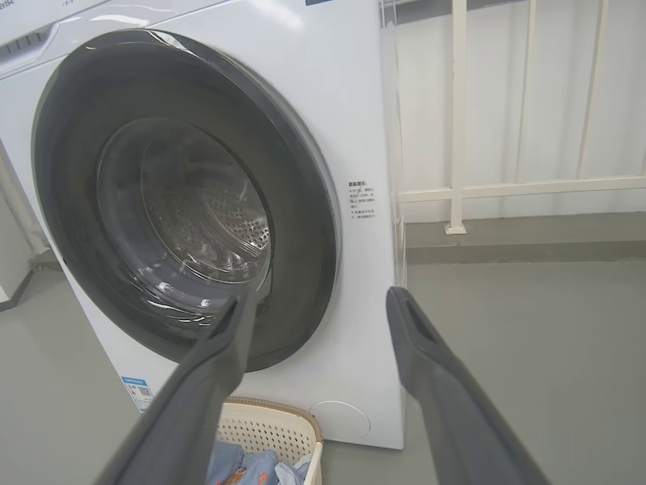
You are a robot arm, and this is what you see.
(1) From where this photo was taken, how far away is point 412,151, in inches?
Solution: 52.4
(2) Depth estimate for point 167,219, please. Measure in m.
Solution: 0.570
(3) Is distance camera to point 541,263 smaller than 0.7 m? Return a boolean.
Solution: false
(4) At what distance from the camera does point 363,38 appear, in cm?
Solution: 35.2
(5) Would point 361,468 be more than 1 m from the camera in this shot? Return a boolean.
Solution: false
